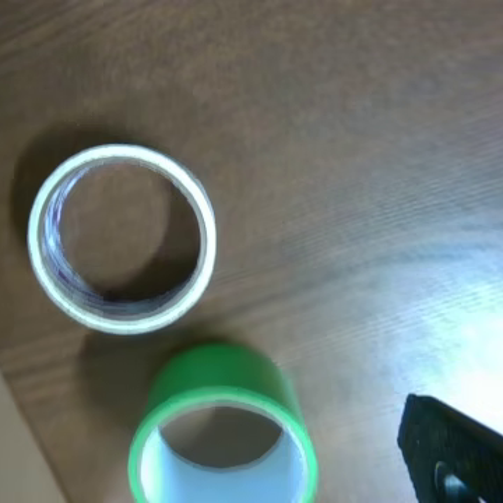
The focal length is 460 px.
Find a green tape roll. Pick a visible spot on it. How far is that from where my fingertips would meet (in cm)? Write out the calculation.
Where the fingertips would meet: pixel (187, 416), depth ≈ 9.5 cm
Green tape roll: pixel (215, 376), depth ≈ 21.5 cm
Forward = object depth - fingertip depth = 21.5 - 9.5 = 12.0 cm
Right of the fingertips ≈ 1.3 cm
Down from the fingertips ≈ 2.5 cm
Distance = √(forward² + right² + down²) = √(12.0² + 1.3² + 2.5²) = 12.3 cm
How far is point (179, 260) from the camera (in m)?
0.241
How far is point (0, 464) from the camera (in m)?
0.234
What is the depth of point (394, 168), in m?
0.224
